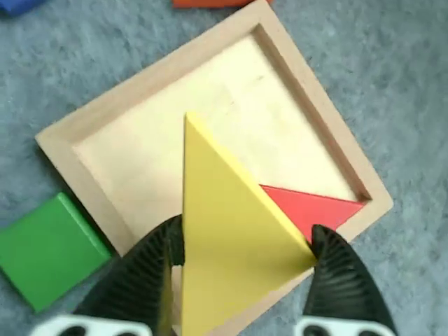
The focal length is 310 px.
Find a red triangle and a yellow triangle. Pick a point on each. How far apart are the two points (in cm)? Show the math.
Red triangle: at (306, 210), depth ≈ 15.0 cm
Yellow triangle: at (245, 248), depth ≈ 10.9 cm
Offset across the image ≈ 3.2 cm
Depth offset = 15.0 − 10.9 = 4.1 cm
Total distance = √(offset across the image² + depth offset²) = √(3.2² + 4.1²) = 5.2 cm
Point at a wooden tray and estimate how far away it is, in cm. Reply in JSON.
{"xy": [243, 75], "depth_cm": 15.6}
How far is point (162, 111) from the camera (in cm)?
14.5
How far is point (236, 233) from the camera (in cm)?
10.7
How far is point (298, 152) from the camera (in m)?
0.159
